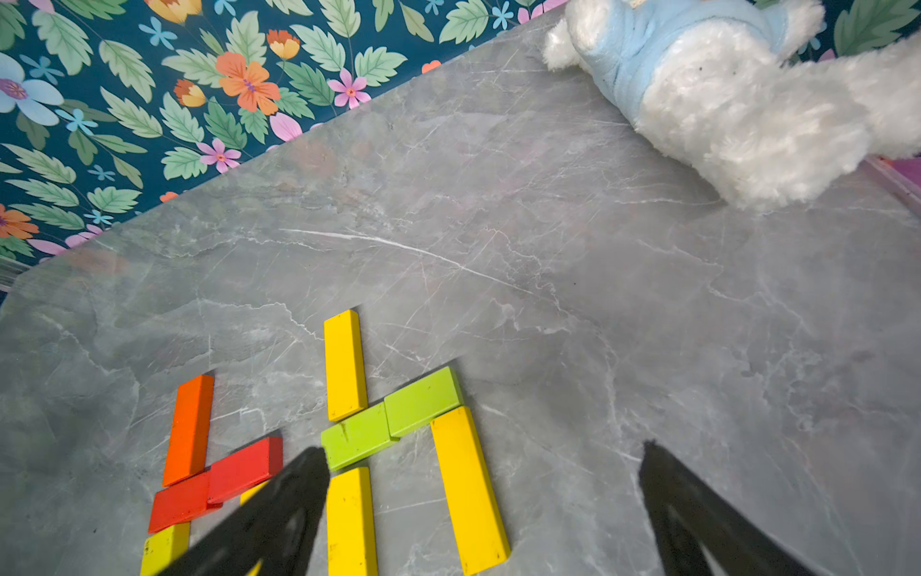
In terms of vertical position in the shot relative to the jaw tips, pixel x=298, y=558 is further down.
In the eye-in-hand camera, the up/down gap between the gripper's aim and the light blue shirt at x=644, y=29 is 0.137 metres up.
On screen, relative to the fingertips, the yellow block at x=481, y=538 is lower.
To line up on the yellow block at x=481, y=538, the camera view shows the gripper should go down.
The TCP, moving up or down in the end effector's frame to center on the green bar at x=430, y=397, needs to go 0.102 metres down.
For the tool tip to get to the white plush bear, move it 0.161 metres to the right, 0.079 metres up and 0.131 metres forward.
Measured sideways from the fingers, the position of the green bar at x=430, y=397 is 0.036 metres to the left.
